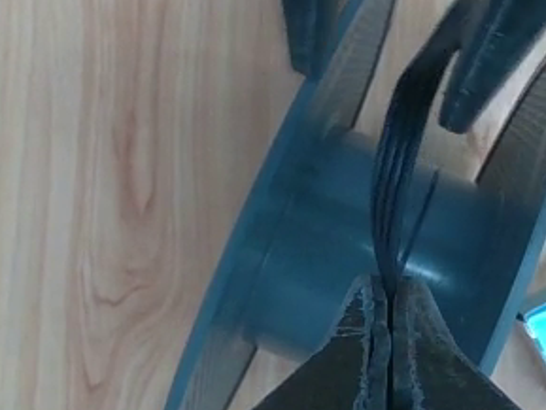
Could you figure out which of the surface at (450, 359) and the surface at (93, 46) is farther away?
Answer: Of the surface at (450, 359) and the surface at (93, 46), the one sitting further away is the surface at (93, 46).
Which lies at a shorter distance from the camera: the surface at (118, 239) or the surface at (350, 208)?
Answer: Comparing the surface at (118, 239) with the surface at (350, 208), the nearer to the camera is the surface at (350, 208).
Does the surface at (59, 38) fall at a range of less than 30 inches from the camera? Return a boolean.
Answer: true
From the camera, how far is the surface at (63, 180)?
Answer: In this image, the depth of the surface at (63, 180) is roughly 15.7 inches.
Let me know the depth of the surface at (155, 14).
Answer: The z-distance from the camera to the surface at (155, 14) is 15.4 inches.
